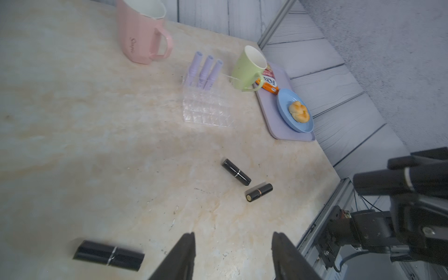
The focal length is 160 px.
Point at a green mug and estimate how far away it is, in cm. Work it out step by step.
Location: (251, 65)
Endpoints: (235, 64), (262, 75)
Apparent size = √((262 − 235)² + (75 − 64)²) = 29 px
Actual size ≈ 8.4 cm
Depth = focal length × actual size / apparent size = 160 × 8.4 / 29 = 46.3 cm
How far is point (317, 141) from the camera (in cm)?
67.0
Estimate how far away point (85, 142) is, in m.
0.243
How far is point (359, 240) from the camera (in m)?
0.375
